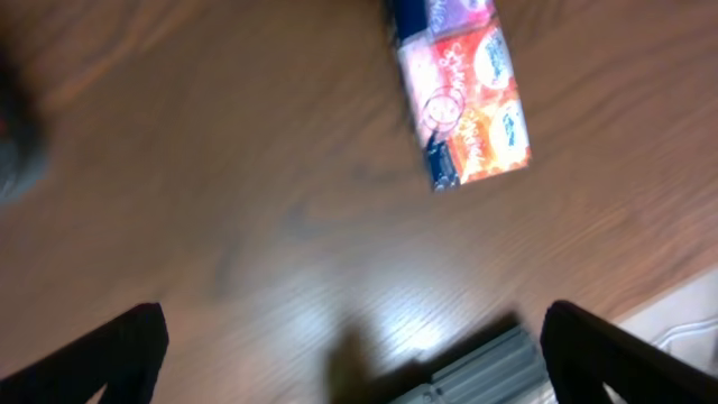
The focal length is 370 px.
What's the camera depth reading for the point at [283, 242]?
[A] 13 inches [B] 5 inches [C] 8 inches
A
Which is the more faraway one, the point at [583, 73] or the point at [342, 385]?
[A] the point at [342, 385] [B] the point at [583, 73]
A
What's the depth to the point at [252, 365]?
[A] 14 inches [B] 8 inches
A
Find the depth of the point at [229, 60].
[A] 6 inches [B] 25 inches [C] 12 inches
C
Is the point at [378, 336] out past 33 inches from the camera?
[A] No [B] Yes
A
Find the depth of the point at [173, 367].
[A] 7 inches [B] 14 inches [C] 27 inches
B
